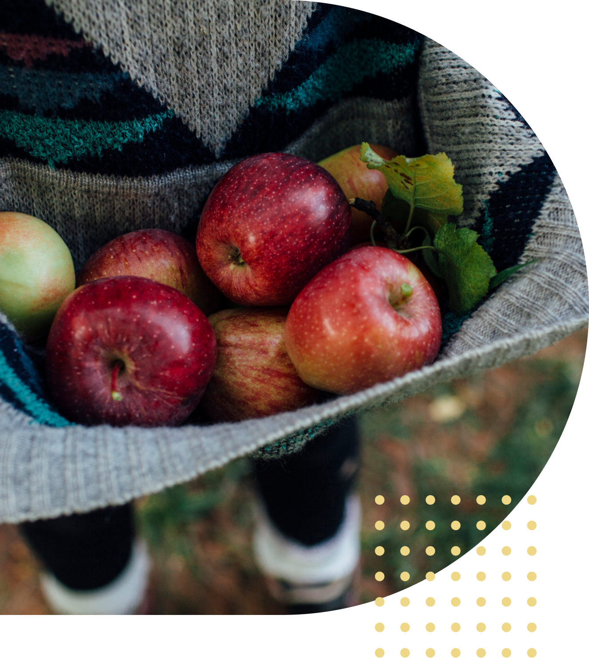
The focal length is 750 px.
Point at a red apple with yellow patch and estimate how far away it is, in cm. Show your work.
Position in the image: (253, 368)
Endpoints: (248, 307), (257, 416)
Apparent span = sqrt((257 - 248)^2 + (416 - 307)^2) = 109 px
Real span: about 5.3 cm
Depth = focal length * real span / apparent span = 750 * 5.3 / 109 = 36.5 cm
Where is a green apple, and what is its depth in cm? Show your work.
Position in the image: (360, 183)
Endpoints: (356, 145), (365, 240)
Apparent span = sqrt((365 - 356)^2 + (240 - 145)^2) = 95 px
Real span: about 5.1 cm
Depth = focal length * real span / apparent span = 750 * 5.1 / 95 = 40.3 cm
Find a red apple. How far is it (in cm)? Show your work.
Position in the image: (128, 354)
Endpoints: (45, 356), (215, 350)
Apparent span = sqrt((215 - 45)^2 + (356 - 350)^2) = 170 px
Real span: about 7.6 cm
Depth = focal length * real span / apparent span = 750 * 7.6 / 170 = 33.5 cm
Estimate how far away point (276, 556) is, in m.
0.577
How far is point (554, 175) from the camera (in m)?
0.349
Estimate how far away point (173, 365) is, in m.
0.331
